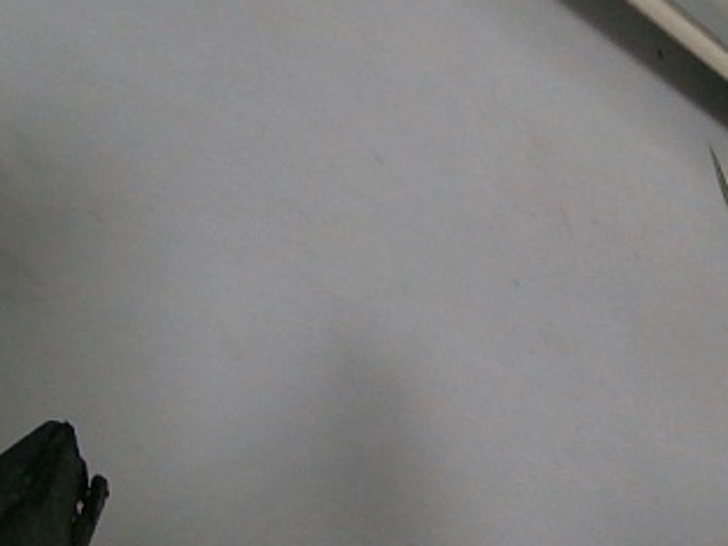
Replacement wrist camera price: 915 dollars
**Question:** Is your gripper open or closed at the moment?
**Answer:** My gripper looks open, with dark and thin parts showing far apart at opposite edges of the view.

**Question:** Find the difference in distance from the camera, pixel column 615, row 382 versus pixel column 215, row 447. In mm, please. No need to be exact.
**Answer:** Around 86 mm deeper.

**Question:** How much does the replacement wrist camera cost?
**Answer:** The replacement wrist camera costs 915 dollars.

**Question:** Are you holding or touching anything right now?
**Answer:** No, I don't appear to be holding or touching anything.

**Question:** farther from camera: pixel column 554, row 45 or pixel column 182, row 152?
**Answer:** That's pixel column 554, row 45.

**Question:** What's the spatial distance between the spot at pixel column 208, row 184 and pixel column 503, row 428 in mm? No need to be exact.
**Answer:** About 97 mm.

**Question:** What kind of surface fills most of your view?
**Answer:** A plain, pale grey surface

